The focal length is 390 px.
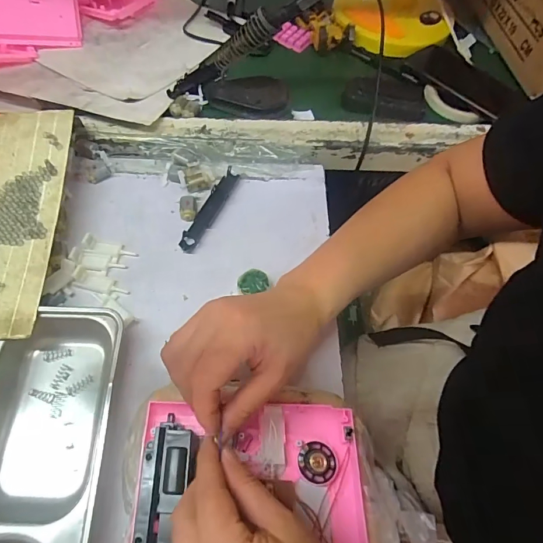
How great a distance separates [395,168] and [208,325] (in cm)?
39.6

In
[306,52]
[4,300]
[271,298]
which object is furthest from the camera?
[306,52]

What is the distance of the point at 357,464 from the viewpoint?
0.307 meters

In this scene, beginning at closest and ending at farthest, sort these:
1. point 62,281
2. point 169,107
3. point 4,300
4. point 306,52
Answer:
point 4,300
point 62,281
point 169,107
point 306,52

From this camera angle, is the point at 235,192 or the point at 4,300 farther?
the point at 235,192

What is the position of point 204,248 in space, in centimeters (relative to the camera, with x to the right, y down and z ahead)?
(-7.7, -2.6, 42.5)

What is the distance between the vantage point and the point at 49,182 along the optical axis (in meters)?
0.389

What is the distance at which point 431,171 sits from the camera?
38.7cm

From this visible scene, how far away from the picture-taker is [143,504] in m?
0.265

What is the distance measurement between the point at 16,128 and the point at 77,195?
0.100 metres

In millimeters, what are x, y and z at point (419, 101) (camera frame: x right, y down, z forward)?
(197, -232, 546)

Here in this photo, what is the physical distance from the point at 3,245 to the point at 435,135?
1.736 ft

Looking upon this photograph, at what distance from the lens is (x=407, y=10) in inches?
25.70

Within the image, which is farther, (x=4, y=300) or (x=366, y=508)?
(x=4, y=300)

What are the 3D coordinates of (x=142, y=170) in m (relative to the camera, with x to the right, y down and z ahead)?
(-0.166, -0.131, 0.472)

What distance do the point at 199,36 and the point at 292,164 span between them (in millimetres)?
301

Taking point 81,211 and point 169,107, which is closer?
point 81,211

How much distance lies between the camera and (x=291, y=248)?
438mm

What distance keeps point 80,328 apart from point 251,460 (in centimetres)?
20.1

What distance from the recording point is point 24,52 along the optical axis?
1.745 ft

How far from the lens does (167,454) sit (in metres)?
0.264

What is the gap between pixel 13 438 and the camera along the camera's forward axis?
1.017 feet

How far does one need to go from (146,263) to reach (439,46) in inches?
21.92
